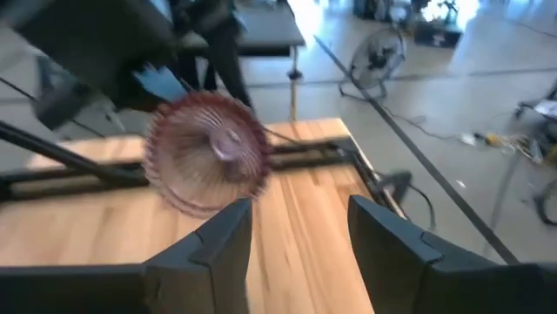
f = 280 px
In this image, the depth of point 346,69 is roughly 308.9 cm.
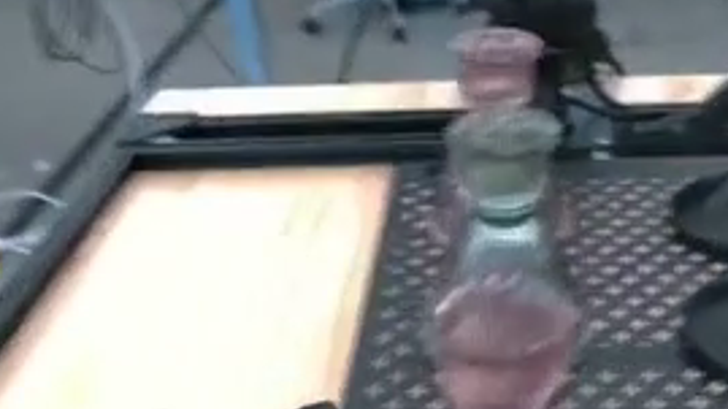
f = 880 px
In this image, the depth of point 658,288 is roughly 36.3 cm.
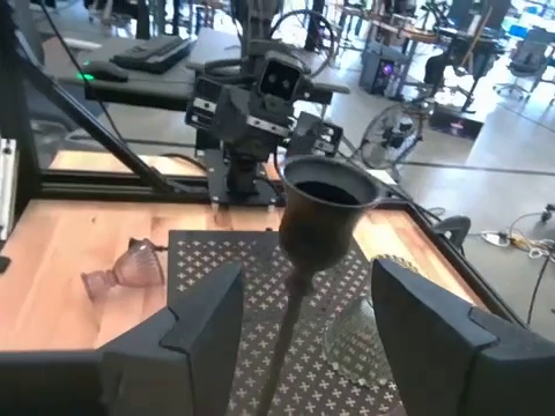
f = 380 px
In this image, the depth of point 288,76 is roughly 44.5 cm.
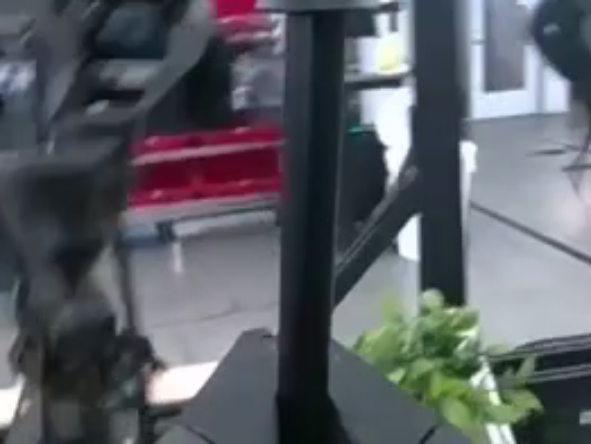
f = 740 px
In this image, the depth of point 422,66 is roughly 64.4 cm.
